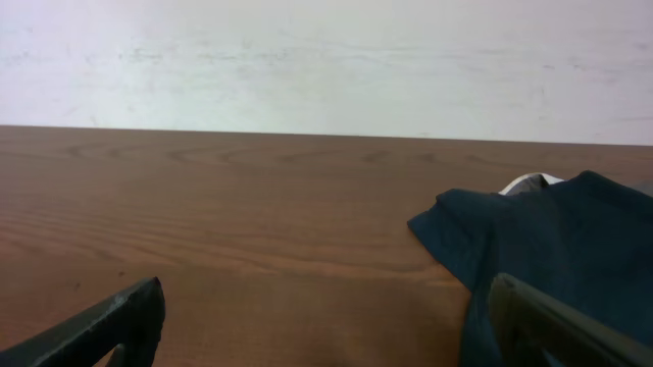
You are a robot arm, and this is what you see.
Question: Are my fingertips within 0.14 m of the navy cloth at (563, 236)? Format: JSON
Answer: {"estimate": false}

